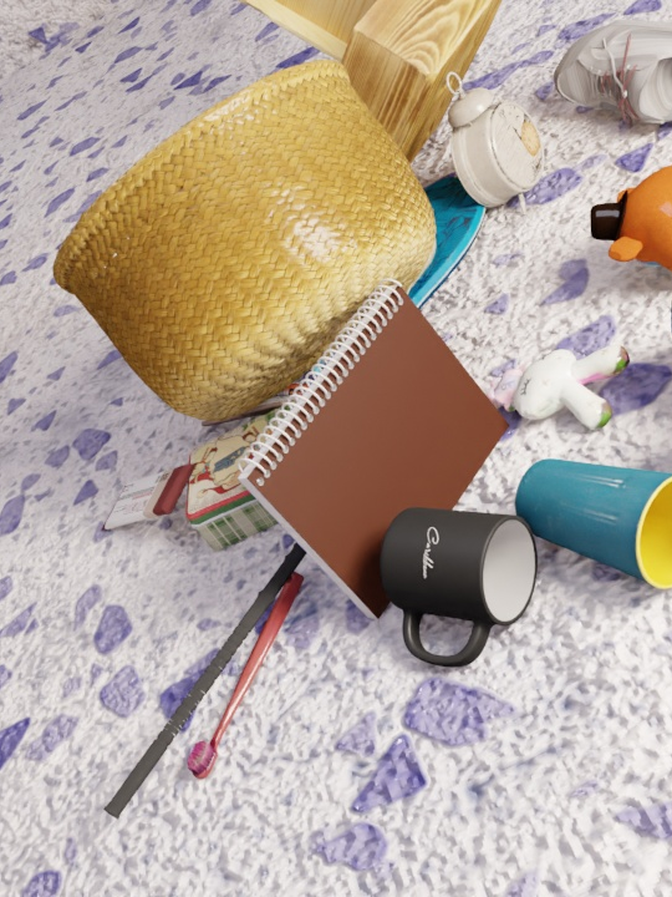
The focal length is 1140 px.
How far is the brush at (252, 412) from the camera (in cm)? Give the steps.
Edge pixels: (204, 425), (290, 394)
True span across the line of sight: about 9.2 cm
Span in the image = sqrt((290 - 204)^2 + (425 - 394)^2) = 91 px
Depth = focal length * true span / span in the image = 1140 * 9.2 / 91 = 115.3 cm
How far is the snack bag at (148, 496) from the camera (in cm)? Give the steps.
Edge pixels: (103, 527), (192, 465)
True span across the line of sight: about 10.5 cm
Span in the image = sqrt((192 - 103)^2 + (527 - 465)^2) = 108 px
Depth = focal length * true span / span in the image = 1140 * 10.5 / 108 = 110.8 cm
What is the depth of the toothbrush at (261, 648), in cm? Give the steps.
Edge pixels: (295, 571), (193, 775)
True span across the line of sight: about 18.1 cm
Span in the image = sqrt((295 - 193)^2 + (775 - 571)^2) = 228 px
Depth = focal length * true span / span in the image = 1140 * 18.1 / 228 = 90.5 cm
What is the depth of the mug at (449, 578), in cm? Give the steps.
Edge pixels: (456, 510), (456, 667)
True span across the line of sight: about 11.4 cm
Span in the image = 667 - 510 = 157 px
Depth = focal length * true span / span in the image = 1140 * 11.4 / 157 = 82.8 cm
